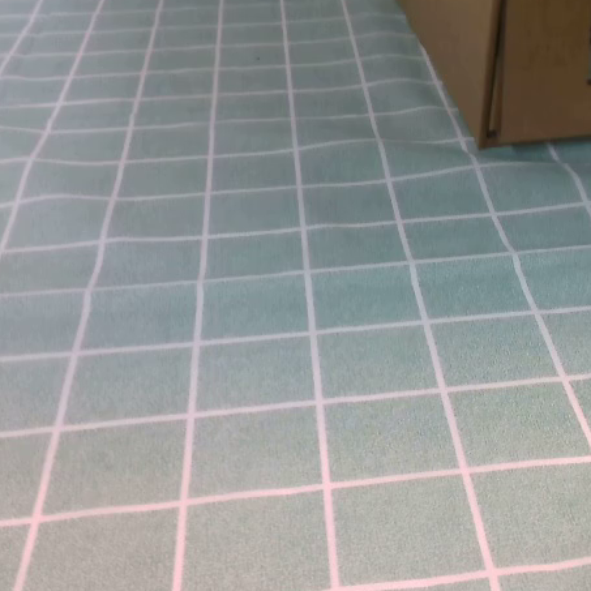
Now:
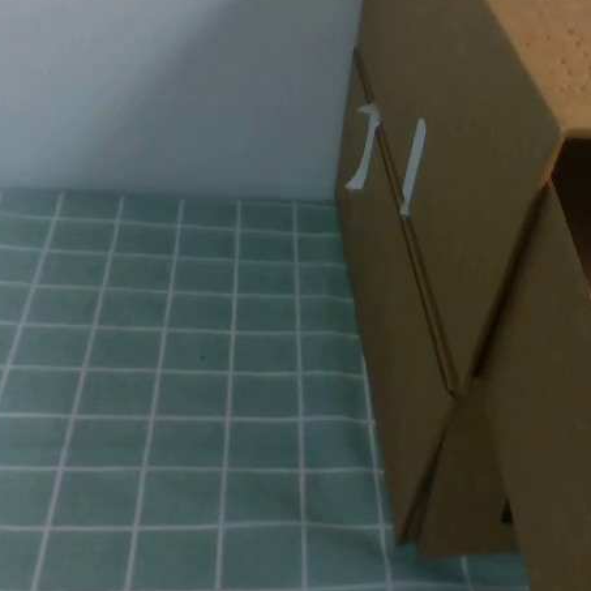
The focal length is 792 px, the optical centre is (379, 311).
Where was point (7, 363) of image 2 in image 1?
[69, 75]
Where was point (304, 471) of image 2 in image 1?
[374, 114]
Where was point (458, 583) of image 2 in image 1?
[549, 163]
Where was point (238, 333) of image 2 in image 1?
[291, 43]
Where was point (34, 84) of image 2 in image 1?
out of view
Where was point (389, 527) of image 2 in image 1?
[469, 139]
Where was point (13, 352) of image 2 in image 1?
[74, 69]
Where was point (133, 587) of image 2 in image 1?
[214, 189]
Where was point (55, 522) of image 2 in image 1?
[130, 158]
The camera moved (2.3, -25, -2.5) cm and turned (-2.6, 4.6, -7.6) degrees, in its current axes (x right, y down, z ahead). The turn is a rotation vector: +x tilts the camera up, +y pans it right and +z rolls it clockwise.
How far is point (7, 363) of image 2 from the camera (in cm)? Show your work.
In image 1: (69, 75)
Lens distortion: small
Corrected for the turn = (69, 75) rotated by (2.6, -4.6, 7.6) degrees = (26, -19)
Shift in y = -19 - 363 = -382 px
Pixels from centre = -19 - 311 = -330 px
Depth = (focal length * move down - pixels from centre * move ahead) / shift = (792 * (-25) - (-330) * (-2.5)) / (-382) = (-19800 - 825) / (-382) = -20625 / (-382) = 54.0 cm
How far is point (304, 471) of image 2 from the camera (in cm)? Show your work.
In image 1: (374, 114)
Lens distortion: small
Corrected for the turn = (374, 114) rotated by (2.6, -4.6, 7.6) degrees = (339, 72)
Shift in y = 72 - 471 = -399 px
Pixels from centre = 72 - 311 = -239 px
Depth = (focal length * move down - pixels from centre * move ahead) / shift = (792 * (-25) - (-239) * (-2.5)) / (-399) = (-19800 - 597.5) / (-399) = -20397.5 / (-399) = 51.1 cm
